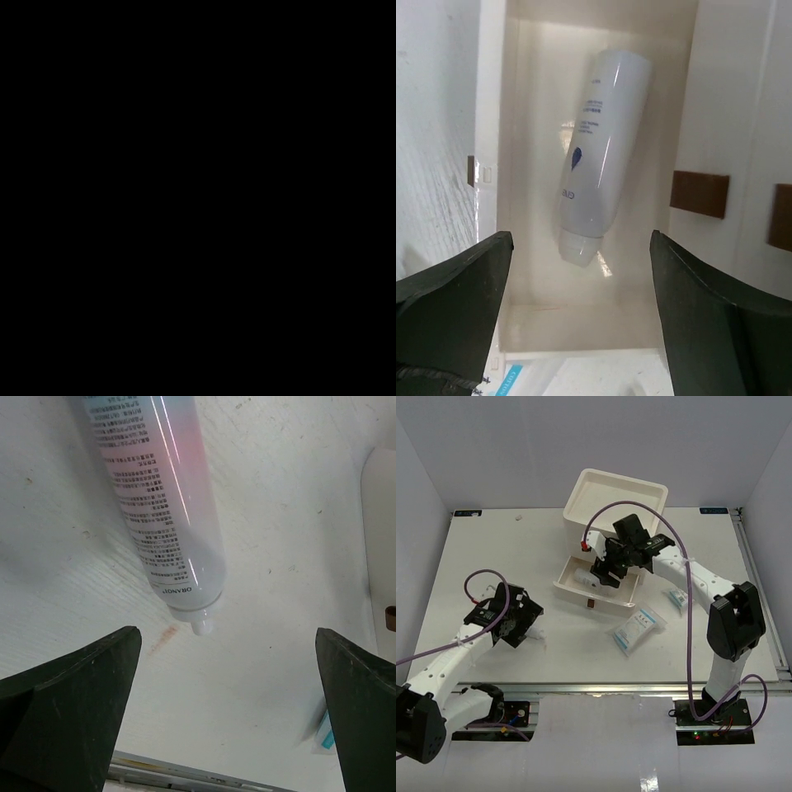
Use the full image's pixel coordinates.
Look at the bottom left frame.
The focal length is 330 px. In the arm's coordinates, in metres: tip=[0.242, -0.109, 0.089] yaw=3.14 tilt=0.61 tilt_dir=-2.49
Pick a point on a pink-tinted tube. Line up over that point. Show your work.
Pink-tinted tube: at (158, 503)
Where the gripper would land: (199, 601)
Error right in the image ≈ -0.016 m
Error up in the image ≈ 0.055 m
Image right, in the arm's axes = (cos(yaw), sin(yaw)) = (cos(3.14), sin(3.14)) = (-1.000, 0.002)
Image up, in the arm's axes = (-sin(yaw), cos(yaw)) = (-0.002, -1.000)
Move = error right * image right + error up * image up = -0.016 * (-1.000, 0.002) + 0.055 * (-0.002, -1.000) = (0.016, -0.055) m
New position = tip + move = (0.242, -0.109) + (0.016, -0.055) = (0.258, -0.164) m
Distance to move = sqrt(0.016^2 + (-0.055)^2) = 0.057 m
Lined up before the move (within 0.02 m)? 0.057 >= 0.02, so no
